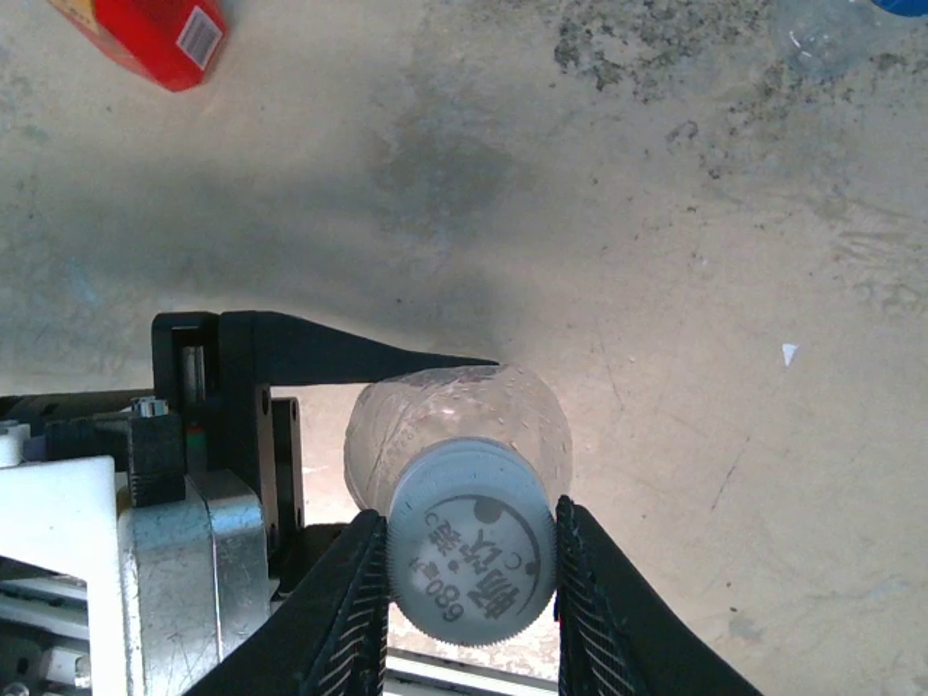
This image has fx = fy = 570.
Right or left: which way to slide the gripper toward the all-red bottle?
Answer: left
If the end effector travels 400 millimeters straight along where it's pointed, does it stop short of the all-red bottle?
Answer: no
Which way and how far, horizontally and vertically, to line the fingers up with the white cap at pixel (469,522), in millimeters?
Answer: left: 1 and up: 6
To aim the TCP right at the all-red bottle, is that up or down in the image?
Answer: up
